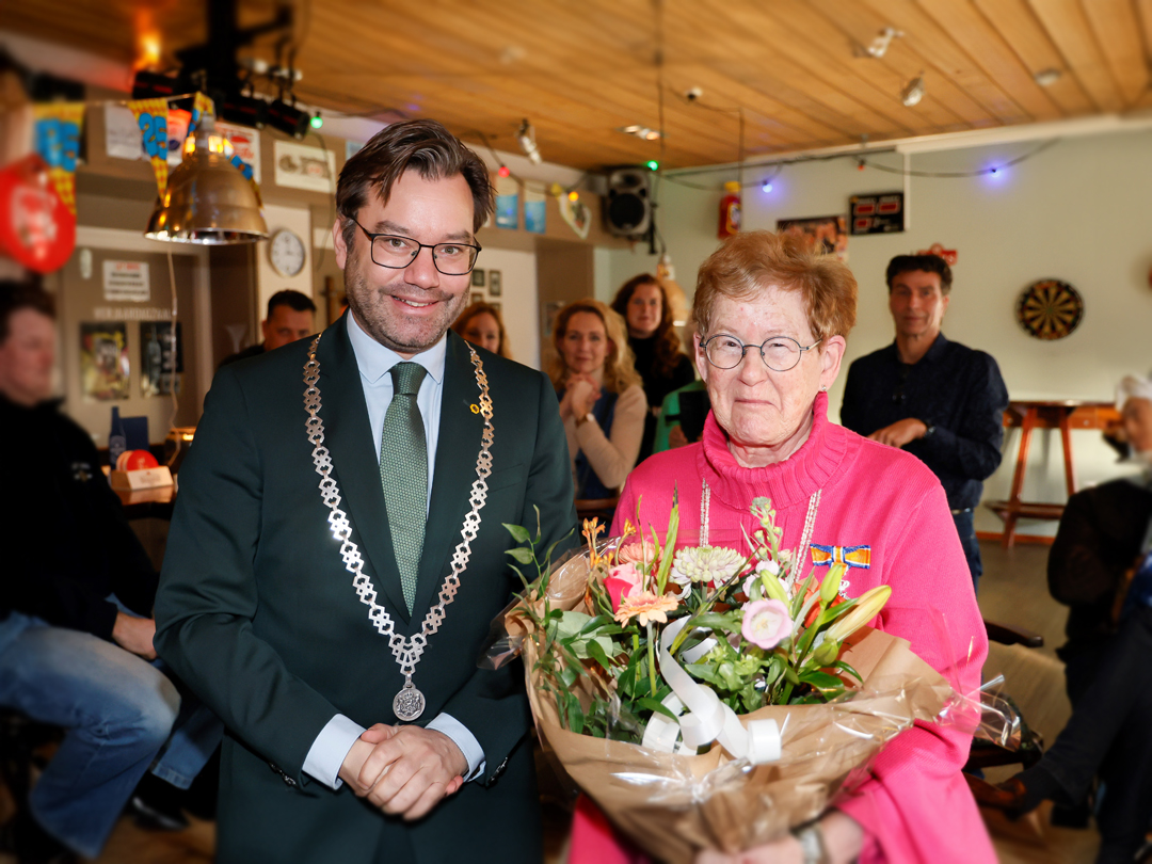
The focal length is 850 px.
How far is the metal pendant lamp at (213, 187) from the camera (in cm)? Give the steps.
Edges: (209, 113), (209, 245)
True span ≈ 30.7 cm
Span in pixels = 245 − 113 = 132 px
Distance = focal length × true span / span in pixels = 850 × 30.7 / 132 = 197.7 cm
